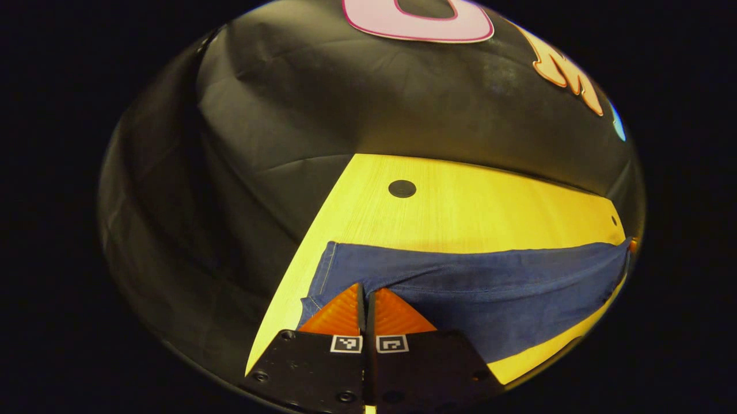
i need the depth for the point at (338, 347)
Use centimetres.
around 5.3 cm
